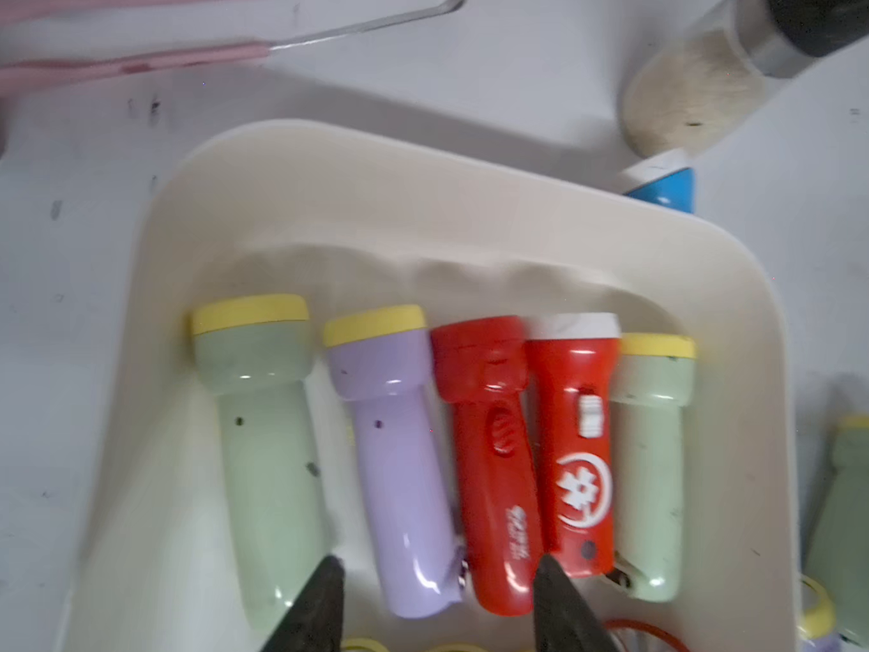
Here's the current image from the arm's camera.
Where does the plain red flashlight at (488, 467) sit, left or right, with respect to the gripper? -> right
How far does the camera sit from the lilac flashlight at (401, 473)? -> 7 inches
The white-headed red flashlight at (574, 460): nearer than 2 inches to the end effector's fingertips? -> no
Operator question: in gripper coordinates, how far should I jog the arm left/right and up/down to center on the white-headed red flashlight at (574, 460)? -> right: 2 inches and down: 2 inches
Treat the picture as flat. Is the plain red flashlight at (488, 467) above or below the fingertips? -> above
